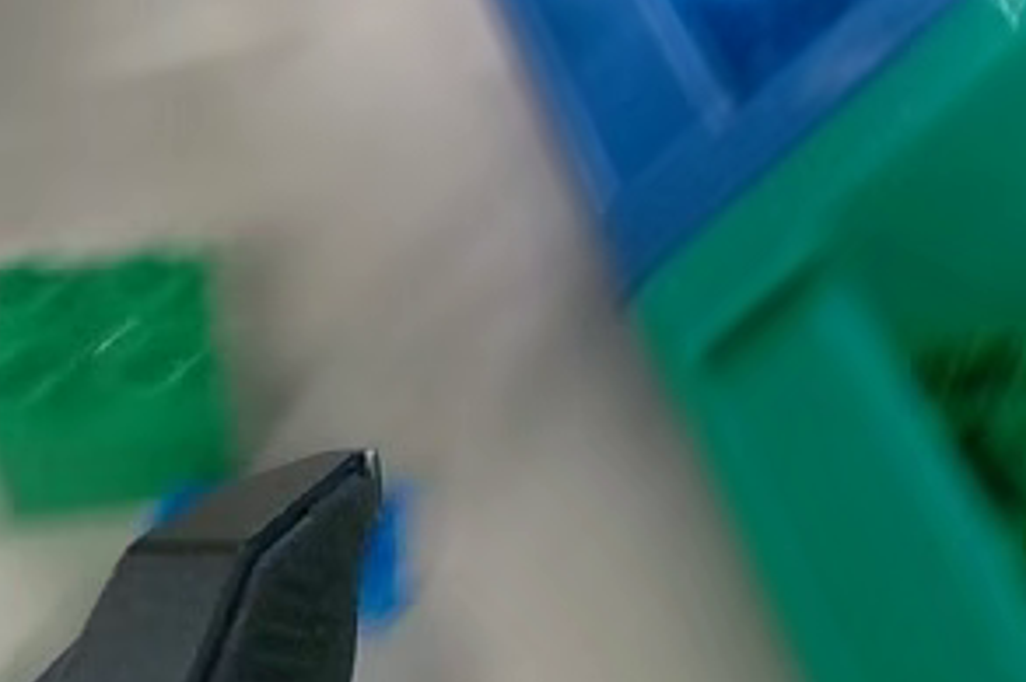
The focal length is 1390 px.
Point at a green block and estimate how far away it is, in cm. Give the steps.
Position in the image: (106, 407)
Edge pixels: (88, 263), (115, 502)
Apparent size = √((115 − 88)² + (502 − 263)²) = 241 px
Real size ≈ 3.4 cm
Depth = focal length × real size / apparent size = 1390 × 3.4 / 241 = 19.6 cm
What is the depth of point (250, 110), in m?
0.250
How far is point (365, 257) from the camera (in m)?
0.232
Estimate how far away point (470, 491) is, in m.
0.205
